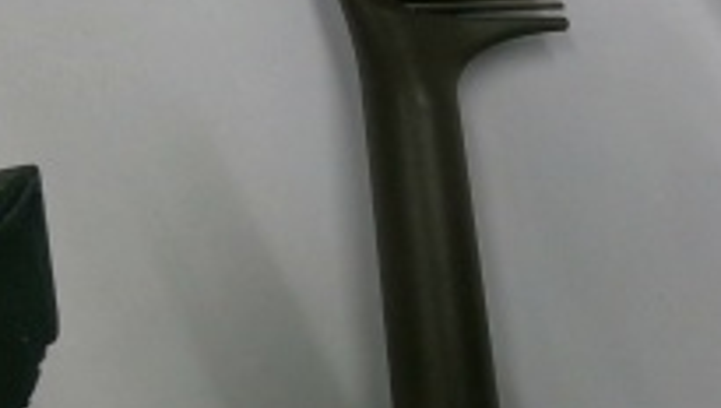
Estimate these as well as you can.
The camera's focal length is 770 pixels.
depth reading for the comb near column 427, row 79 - 14.6 cm
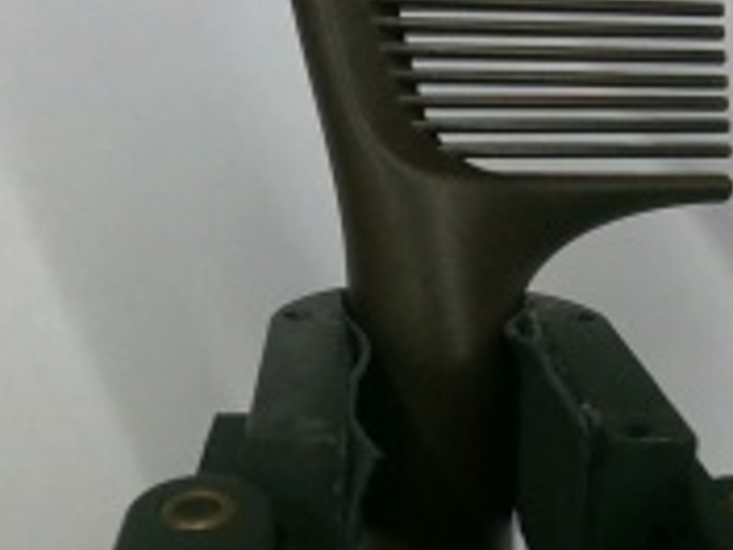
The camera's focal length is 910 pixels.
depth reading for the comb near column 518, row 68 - 8.4 cm
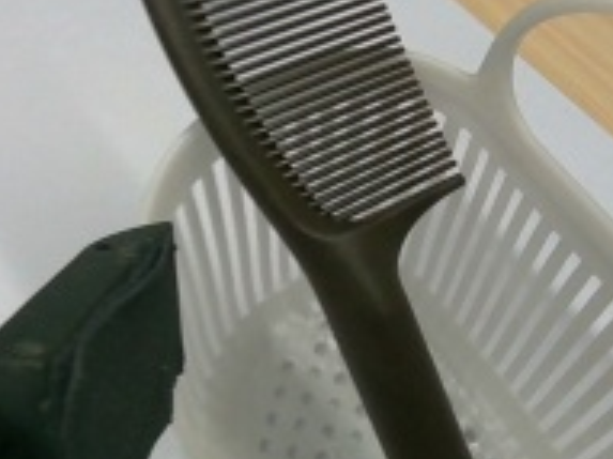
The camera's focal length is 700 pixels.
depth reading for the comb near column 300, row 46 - 13.3 cm
